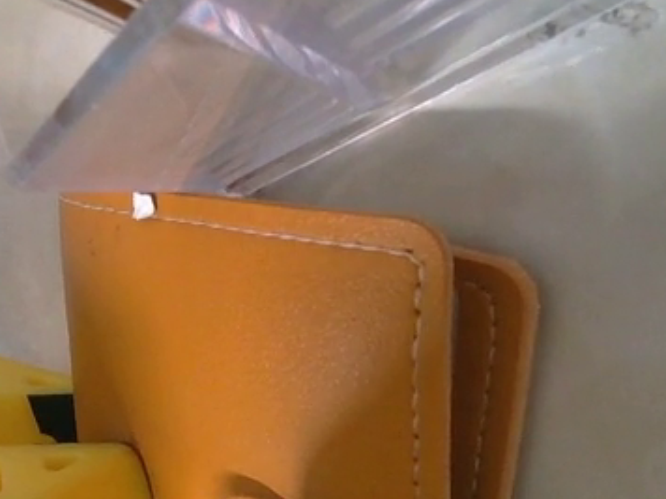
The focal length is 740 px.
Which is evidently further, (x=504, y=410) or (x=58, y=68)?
(x=58, y=68)

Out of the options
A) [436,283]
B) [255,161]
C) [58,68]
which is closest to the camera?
[436,283]

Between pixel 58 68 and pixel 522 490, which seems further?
pixel 58 68

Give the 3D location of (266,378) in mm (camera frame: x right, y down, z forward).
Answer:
(-8, 16, 92)

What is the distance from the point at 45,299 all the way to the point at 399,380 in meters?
0.094

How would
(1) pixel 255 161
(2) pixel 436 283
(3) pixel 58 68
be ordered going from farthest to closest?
(3) pixel 58 68 > (1) pixel 255 161 > (2) pixel 436 283

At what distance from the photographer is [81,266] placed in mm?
113

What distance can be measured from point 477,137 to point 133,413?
6.7 cm

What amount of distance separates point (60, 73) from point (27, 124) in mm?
15

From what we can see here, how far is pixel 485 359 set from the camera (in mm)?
84

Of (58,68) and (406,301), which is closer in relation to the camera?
(406,301)

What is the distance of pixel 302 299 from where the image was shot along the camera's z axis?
0.283 ft

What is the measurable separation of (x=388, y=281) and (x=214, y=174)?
0.033 meters

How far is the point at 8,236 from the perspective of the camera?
15.1 cm

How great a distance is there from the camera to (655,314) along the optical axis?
0.081 metres

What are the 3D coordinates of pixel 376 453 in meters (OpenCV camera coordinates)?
(0.005, 0.023, 0.084)

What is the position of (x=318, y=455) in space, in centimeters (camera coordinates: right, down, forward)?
(-0.2, 2.5, 9.0)

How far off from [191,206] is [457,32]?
1.53 inches

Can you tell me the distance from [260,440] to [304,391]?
0.011 meters

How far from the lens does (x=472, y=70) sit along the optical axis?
0.284ft

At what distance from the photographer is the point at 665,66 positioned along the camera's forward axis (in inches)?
2.97

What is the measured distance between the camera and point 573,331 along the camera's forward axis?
8.6 centimetres

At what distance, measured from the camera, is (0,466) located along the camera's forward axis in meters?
0.103
